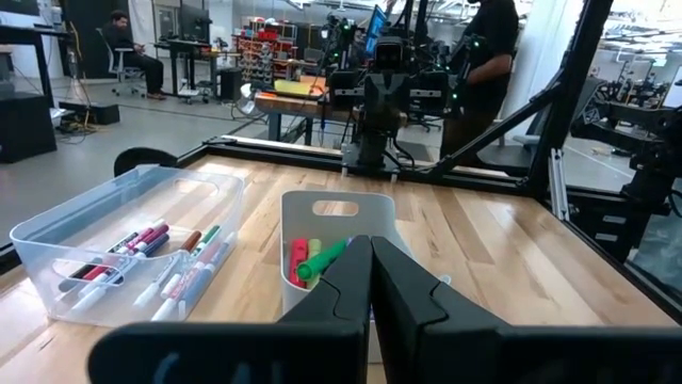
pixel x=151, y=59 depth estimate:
189 inches.
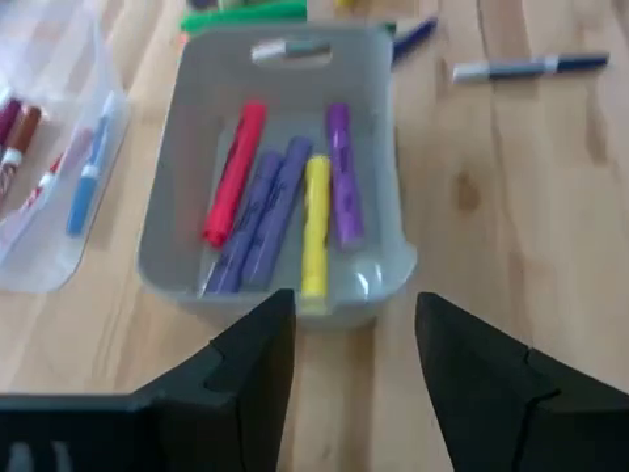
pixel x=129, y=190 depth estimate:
13 inches.
